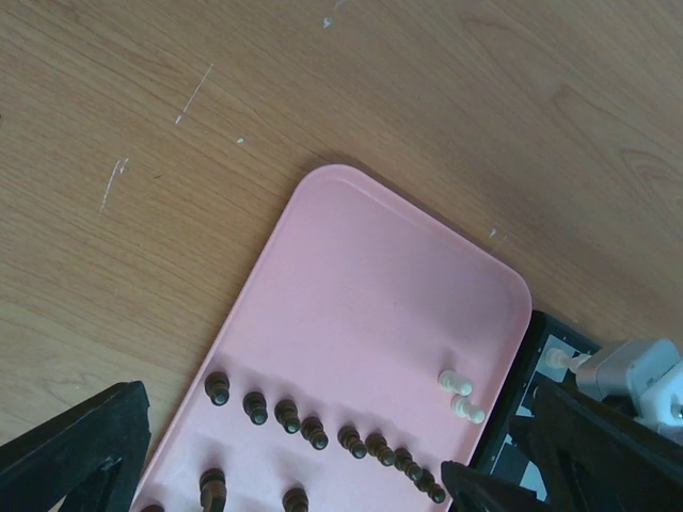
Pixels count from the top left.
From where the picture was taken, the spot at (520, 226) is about 35.4 cm away.
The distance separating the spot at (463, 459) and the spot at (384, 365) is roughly 10.4 cm.
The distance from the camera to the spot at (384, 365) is 31.3 cm.
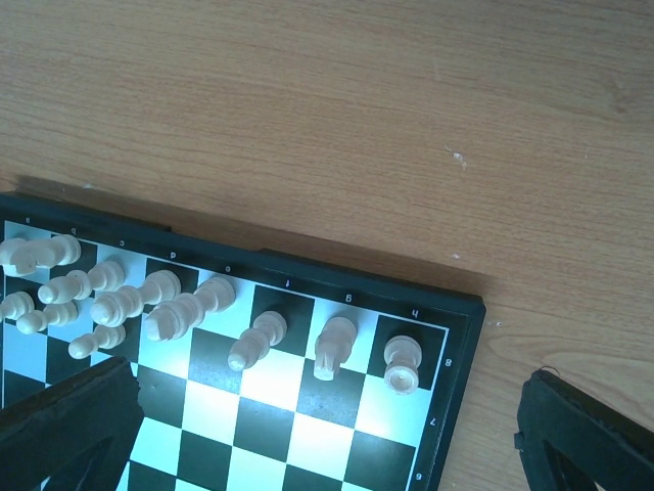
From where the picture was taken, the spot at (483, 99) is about 18.0 cm away.
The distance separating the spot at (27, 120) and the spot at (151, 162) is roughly 8.8 cm.
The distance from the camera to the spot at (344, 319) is 19.1 cm.
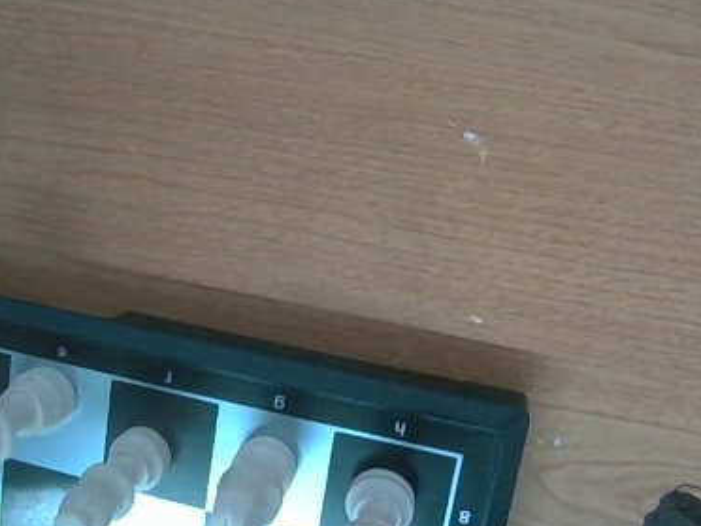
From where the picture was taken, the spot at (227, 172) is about 20.2 cm away.
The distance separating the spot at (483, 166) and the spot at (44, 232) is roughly 12.7 cm.
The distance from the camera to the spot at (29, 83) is 20.6 cm.
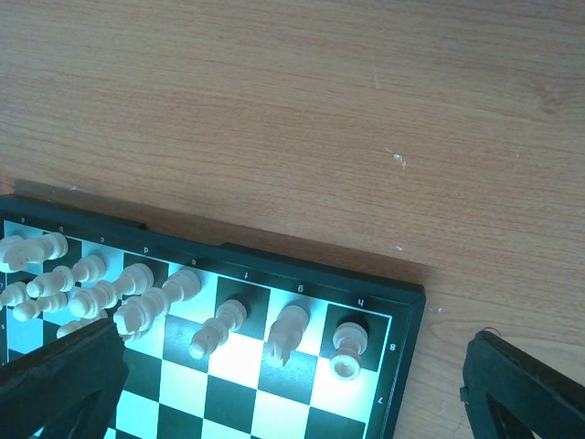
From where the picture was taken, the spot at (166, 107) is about 21.0 cm away.
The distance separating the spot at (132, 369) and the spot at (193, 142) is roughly 15.0 cm.
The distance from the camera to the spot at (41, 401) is 6.5 cm.
